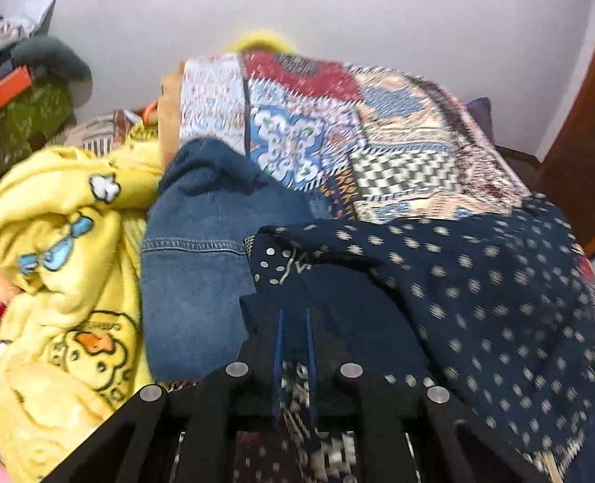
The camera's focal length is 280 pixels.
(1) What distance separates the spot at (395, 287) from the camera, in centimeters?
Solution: The camera is 22.5cm from the spot at (395, 287).
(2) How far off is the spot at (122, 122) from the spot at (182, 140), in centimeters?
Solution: I'd say 44.2cm.
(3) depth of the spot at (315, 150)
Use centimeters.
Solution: Estimated at 43.6cm.
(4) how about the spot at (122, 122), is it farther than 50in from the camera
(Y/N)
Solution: N
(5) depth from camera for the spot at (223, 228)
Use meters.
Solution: About 0.304m.
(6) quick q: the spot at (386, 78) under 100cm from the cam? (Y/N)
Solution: Y
